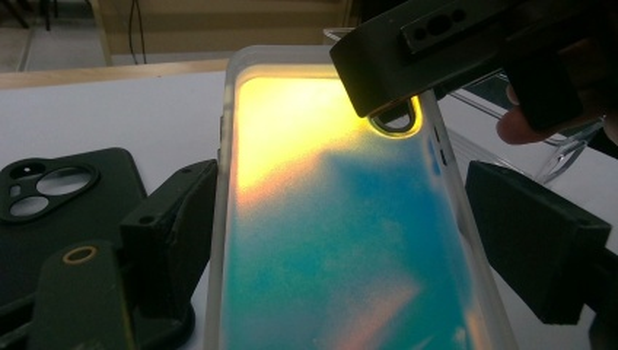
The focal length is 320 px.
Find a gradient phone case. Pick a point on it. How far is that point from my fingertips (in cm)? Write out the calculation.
Where the fingertips would meet: at (337, 180), depth ≈ 11.2 cm
Gradient phone case: at (349, 267), depth ≈ 7.6 cm
Forward = object depth - fingertip depth = 7.6 - 11.2 = -3.6 cm
Right of the fingertips ≈ 0.0 cm
Down from the fingertips ≈ 2.0 cm
Straight-line distance = sqrt(forward^2 + right^2 + down^2) = sqrt((-3.6)^2 + 0.0^2 + 2.0^2) = 4.1 cm
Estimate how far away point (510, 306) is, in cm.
18.4
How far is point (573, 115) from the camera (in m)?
0.16
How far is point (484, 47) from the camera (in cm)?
8.4
